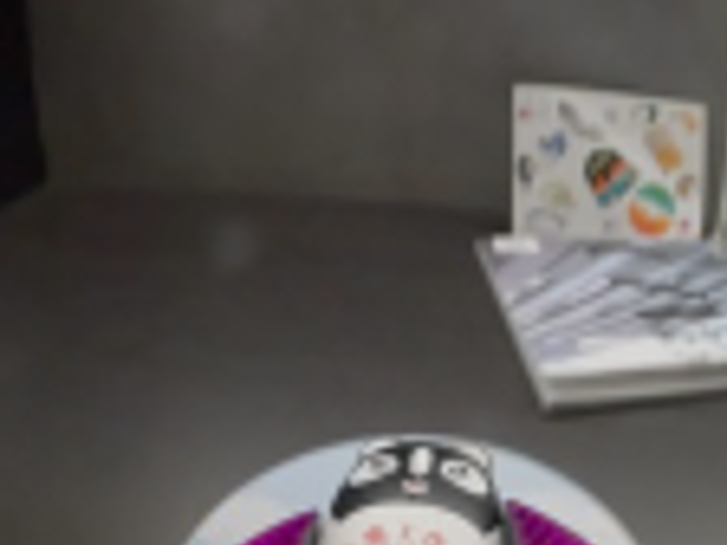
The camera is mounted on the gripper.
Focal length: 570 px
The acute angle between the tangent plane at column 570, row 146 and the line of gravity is 17°.
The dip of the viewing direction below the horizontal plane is 27°.
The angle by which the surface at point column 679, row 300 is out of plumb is 90°.
